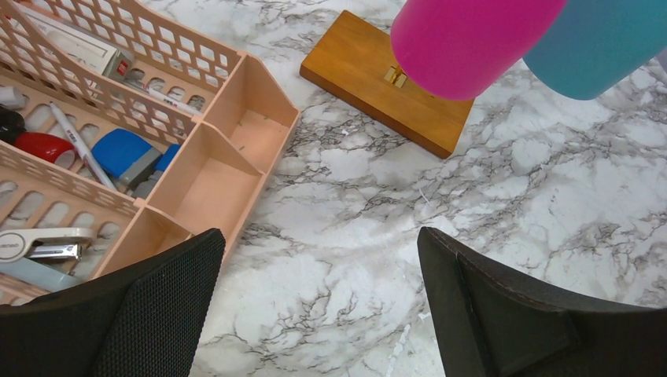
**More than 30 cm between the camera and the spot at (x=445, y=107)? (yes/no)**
yes

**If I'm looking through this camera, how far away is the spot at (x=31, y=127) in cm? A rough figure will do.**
32

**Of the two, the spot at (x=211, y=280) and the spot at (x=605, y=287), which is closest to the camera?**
spot at (x=211, y=280)

